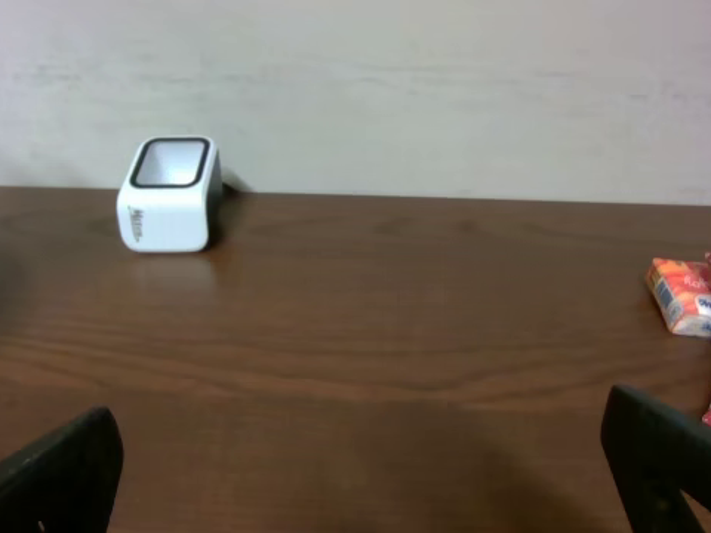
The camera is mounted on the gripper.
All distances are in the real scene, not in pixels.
Measured point to point, the spot at pixel x=559, y=421 and the spot at pixel x=416, y=169 are 360 mm apart.
From the viewpoint of this photo, the spot at pixel x=679, y=172 is 576 mm away.
Along the camera's viewing axis, the spot at pixel x=104, y=282 is 443 mm out.
In this photo, of the spot at pixel x=606, y=327 and the spot at pixel x=416, y=169, the more distant one is the spot at pixel x=416, y=169.
Between the spot at pixel x=322, y=210 and the spot at pixel x=559, y=421, the object deeper in the scene is the spot at pixel x=322, y=210.
Seen from the camera, the spot at pixel x=76, y=339 lies at a depth of 373 mm.
The vector from the spot at pixel x=322, y=210 to the spot at pixel x=606, y=327 has a length of 329 mm.
